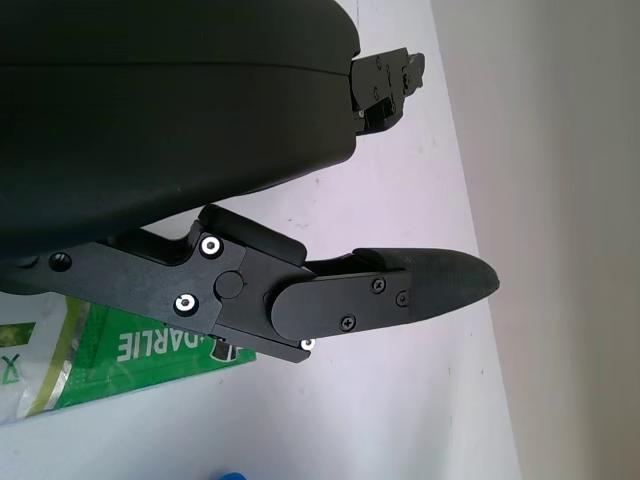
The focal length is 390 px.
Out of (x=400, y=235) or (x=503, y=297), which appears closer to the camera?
(x=400, y=235)

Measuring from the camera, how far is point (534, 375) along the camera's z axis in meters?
0.427

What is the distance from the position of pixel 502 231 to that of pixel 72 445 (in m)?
0.385

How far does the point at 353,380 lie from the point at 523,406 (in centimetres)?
34.3

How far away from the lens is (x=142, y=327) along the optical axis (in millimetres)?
97

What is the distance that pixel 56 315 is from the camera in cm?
8.4

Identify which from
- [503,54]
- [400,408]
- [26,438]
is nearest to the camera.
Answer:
[26,438]

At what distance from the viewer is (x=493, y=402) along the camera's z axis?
14.68 inches

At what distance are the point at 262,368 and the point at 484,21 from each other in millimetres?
343

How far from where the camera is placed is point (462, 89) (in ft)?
1.193

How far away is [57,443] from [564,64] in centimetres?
40.5

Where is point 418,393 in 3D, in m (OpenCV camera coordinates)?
(0.066, 0.104, 0.259)

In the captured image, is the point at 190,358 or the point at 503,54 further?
the point at 503,54

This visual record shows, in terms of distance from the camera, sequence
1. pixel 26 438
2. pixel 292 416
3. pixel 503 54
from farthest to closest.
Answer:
pixel 503 54, pixel 292 416, pixel 26 438

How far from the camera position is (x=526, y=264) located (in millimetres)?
392

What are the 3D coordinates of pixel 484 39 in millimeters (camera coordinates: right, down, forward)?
(145, -173, 342)

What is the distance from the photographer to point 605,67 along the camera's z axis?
31.4 cm

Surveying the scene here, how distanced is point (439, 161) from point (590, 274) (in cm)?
19.1

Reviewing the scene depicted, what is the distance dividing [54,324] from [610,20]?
405mm

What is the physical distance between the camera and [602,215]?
35.0 centimetres

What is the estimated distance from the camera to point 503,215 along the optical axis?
0.386m

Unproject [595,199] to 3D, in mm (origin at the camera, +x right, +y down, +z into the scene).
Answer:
(247, -33, 348)
